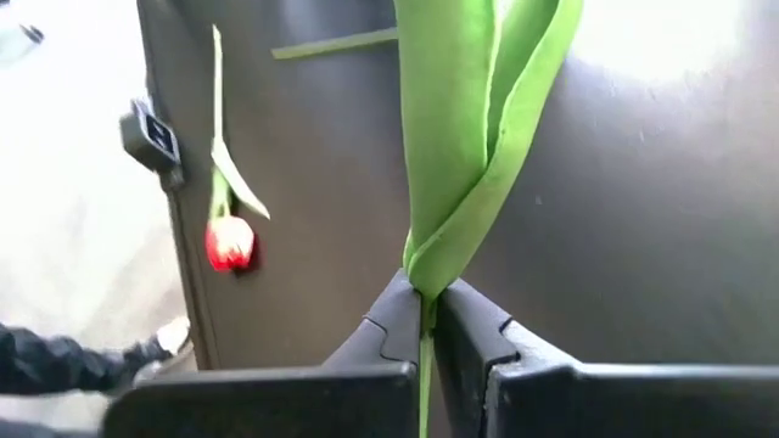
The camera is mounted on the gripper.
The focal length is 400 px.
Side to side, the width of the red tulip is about 3.8 centimeters.
